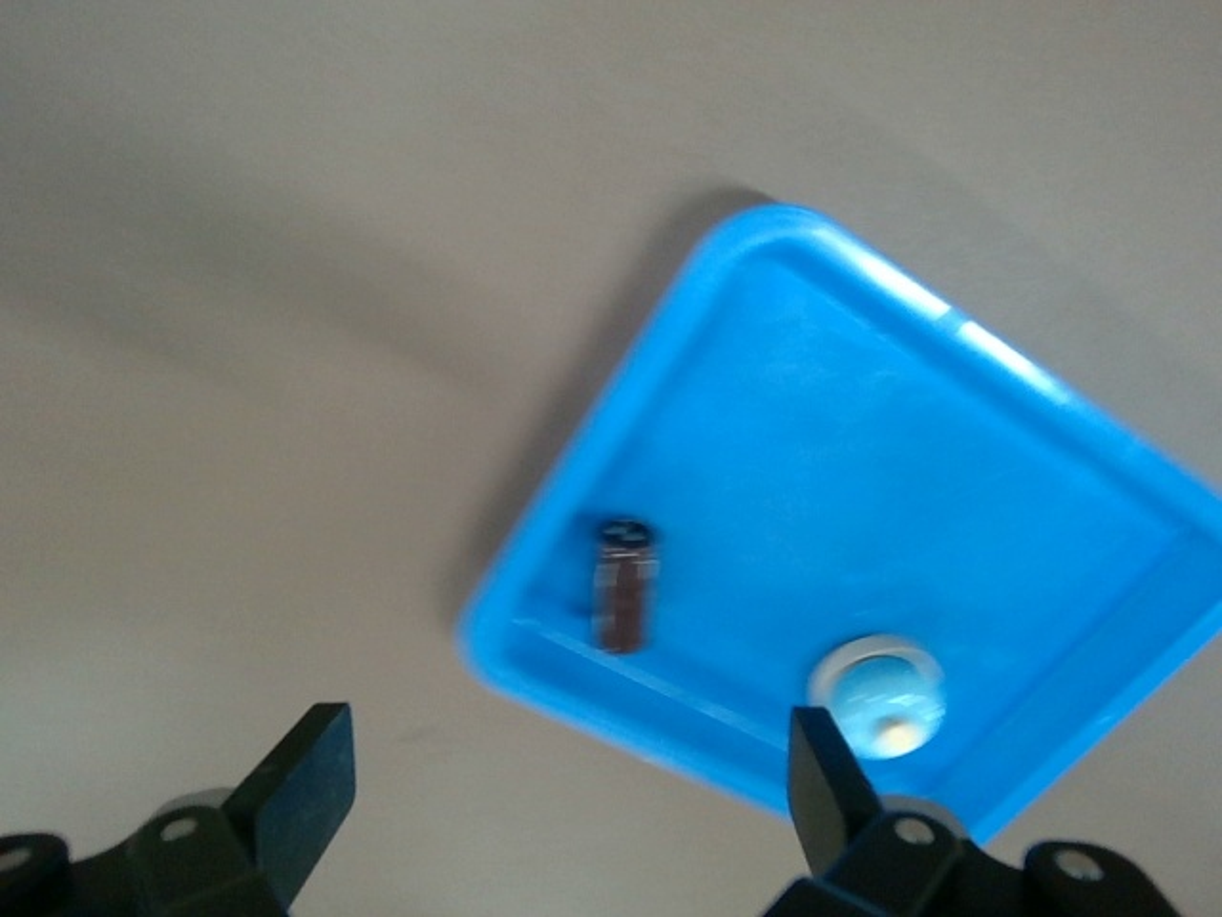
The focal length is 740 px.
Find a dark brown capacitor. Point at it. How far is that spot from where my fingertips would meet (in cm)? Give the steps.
Where the fingertips would meet: at (570, 746), depth ≈ 16.4 cm
Dark brown capacitor: at (625, 572), depth ≈ 33.9 cm
Ahead = object depth − fingertip depth = 33.9 − 16.4 = 17.5 cm
Right of the fingertips ≈ 1.4 cm
Down from the fingertips ≈ -1.4 cm
Straight-line distance = √(ahead² + right² + down²) = √(17.5² + 1.4² + (-1.4)²) = 17.6 cm
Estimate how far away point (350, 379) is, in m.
0.329
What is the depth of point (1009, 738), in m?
0.413
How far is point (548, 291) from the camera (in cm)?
31.7
